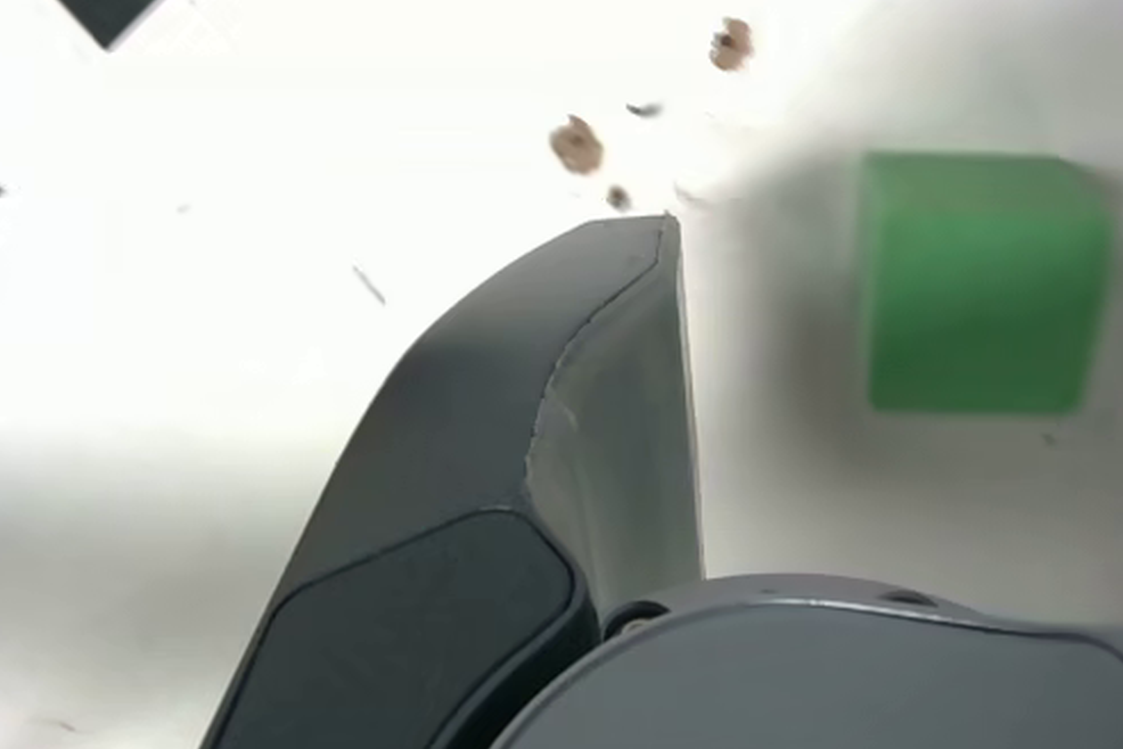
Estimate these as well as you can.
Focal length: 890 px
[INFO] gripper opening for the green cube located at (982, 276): 40 mm
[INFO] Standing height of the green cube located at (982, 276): 44 mm
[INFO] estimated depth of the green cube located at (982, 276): 152 mm
